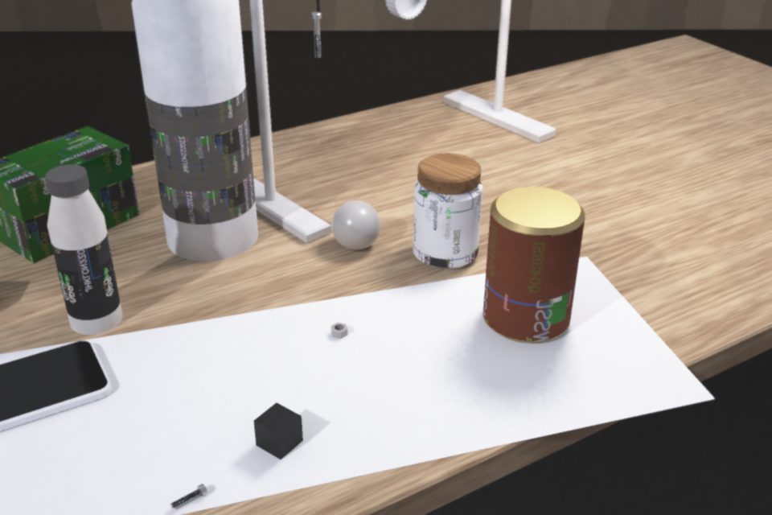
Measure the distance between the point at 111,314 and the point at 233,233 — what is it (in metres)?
0.143

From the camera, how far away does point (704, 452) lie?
1.566 meters

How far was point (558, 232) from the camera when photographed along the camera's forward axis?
68.4 cm

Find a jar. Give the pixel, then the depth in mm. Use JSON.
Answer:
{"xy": [447, 211], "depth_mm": 796}

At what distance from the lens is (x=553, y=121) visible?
43.97 inches

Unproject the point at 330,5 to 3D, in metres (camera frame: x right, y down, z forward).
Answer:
(-0.207, -0.947, 3.393)

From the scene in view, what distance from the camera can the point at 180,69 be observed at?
0.745 metres

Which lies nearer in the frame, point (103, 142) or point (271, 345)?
point (271, 345)

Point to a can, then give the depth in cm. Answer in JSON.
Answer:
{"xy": [532, 263], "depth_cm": 69.6}

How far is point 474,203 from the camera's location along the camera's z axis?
0.803m

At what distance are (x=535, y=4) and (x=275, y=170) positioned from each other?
264.3 centimetres

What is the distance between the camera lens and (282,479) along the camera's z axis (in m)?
0.615

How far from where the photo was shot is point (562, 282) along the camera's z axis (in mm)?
712

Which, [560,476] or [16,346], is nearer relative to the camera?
[16,346]

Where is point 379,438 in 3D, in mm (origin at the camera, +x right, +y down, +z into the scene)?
(-5, 130, 648)

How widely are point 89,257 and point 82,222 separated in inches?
1.19

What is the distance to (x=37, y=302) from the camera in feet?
2.586

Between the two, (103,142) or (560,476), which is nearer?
(103,142)

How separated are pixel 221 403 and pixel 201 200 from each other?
212mm
